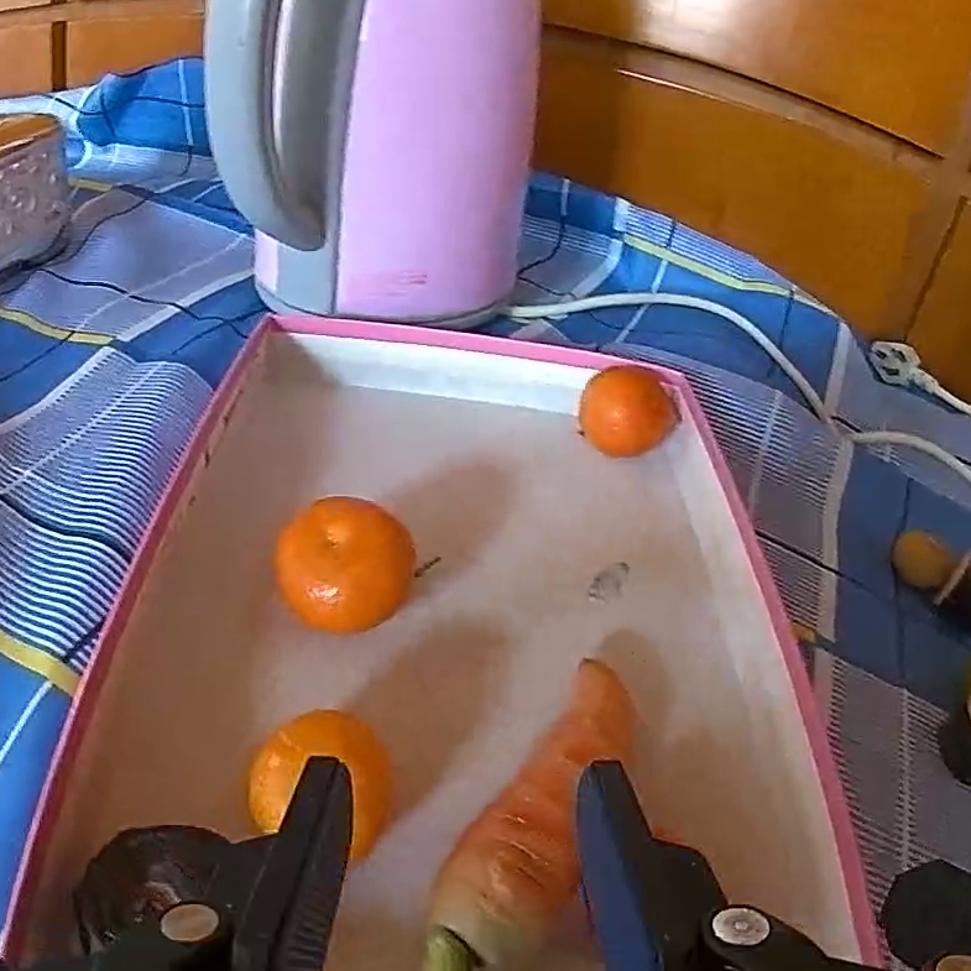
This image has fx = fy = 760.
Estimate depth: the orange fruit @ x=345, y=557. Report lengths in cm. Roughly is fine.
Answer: Around 20cm.
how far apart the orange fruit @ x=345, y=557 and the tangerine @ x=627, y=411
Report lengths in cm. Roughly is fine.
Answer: I get 14cm.
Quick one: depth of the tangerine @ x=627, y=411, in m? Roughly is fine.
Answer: Depth: 0.29m.
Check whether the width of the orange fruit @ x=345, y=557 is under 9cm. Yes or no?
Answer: Yes
